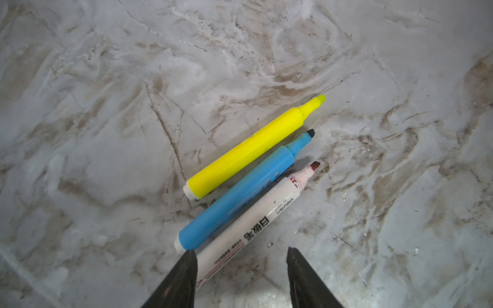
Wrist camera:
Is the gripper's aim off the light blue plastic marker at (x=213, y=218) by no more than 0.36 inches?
no
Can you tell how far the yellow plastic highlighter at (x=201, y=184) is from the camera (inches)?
4.7 inches
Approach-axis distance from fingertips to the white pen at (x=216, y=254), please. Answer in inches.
0.4 inches
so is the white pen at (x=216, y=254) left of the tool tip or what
yes
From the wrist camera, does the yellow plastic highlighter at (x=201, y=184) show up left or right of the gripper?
left
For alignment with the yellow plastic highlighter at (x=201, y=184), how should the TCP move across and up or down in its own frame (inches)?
left 1.2 inches / up 0.8 inches
